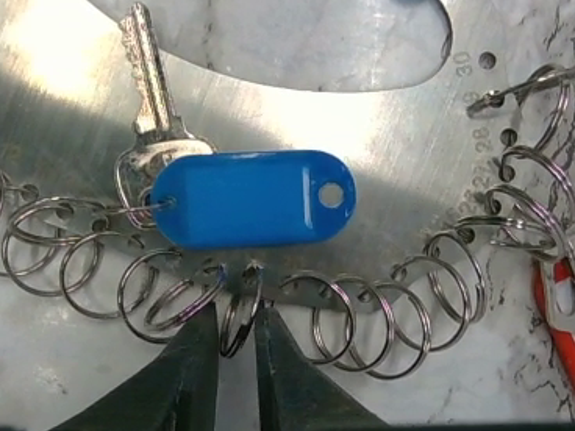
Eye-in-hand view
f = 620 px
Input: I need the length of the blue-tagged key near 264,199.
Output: About 4.8 cm
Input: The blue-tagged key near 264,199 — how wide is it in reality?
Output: About 2.2 cm
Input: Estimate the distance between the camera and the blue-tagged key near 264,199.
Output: About 14.5 cm
